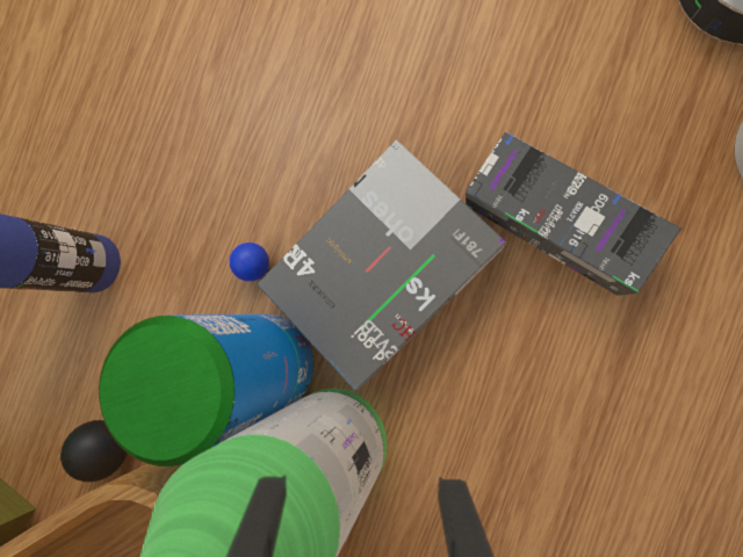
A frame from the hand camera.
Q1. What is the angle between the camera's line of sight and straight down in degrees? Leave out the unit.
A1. 11

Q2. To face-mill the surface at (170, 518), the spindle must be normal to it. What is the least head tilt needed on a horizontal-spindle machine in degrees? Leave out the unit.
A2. 28

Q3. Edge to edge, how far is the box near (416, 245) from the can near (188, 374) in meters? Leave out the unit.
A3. 0.007

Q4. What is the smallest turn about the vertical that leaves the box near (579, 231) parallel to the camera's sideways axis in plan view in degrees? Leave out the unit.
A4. 33

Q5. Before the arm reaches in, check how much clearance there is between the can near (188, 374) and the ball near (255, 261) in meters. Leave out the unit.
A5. 0.022

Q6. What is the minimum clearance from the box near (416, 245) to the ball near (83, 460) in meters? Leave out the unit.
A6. 0.144

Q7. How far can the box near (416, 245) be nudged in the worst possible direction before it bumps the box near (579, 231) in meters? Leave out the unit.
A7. 0.005

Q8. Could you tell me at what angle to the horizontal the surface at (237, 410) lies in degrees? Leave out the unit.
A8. 89

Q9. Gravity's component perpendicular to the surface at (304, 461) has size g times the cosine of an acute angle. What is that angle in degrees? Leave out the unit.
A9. 90

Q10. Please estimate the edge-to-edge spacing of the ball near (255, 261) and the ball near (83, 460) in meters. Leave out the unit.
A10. 0.132

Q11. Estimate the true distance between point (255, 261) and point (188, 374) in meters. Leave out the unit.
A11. 0.116

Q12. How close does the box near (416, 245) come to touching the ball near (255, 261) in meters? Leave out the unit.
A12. 0.010

